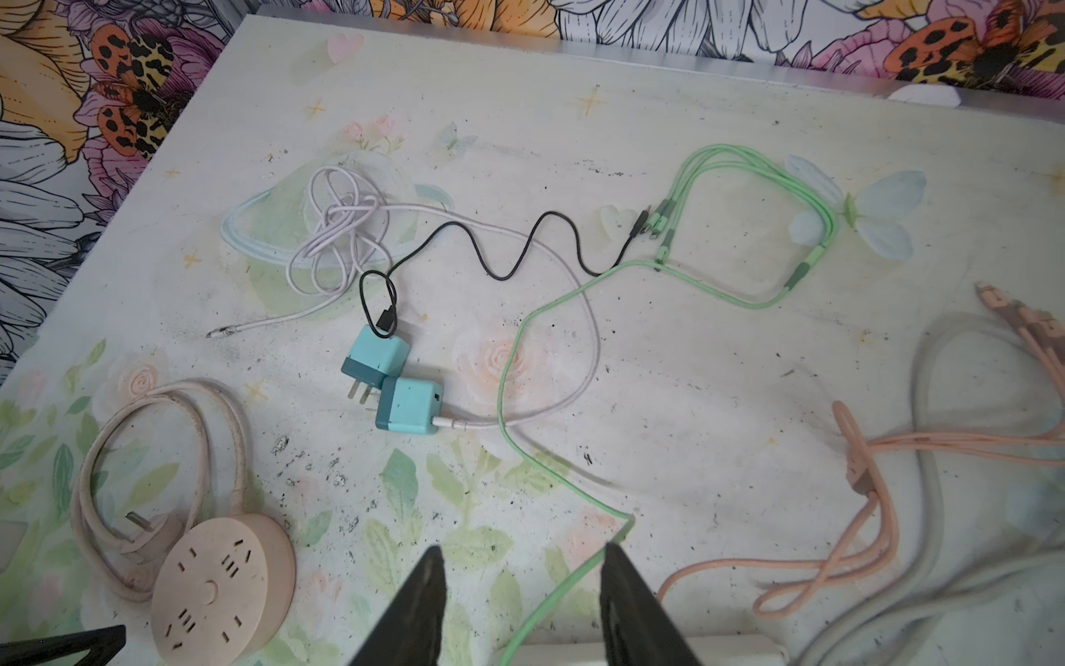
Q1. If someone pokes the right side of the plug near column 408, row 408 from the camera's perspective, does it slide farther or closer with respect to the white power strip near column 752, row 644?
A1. farther

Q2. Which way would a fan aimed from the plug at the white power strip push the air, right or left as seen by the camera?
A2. right

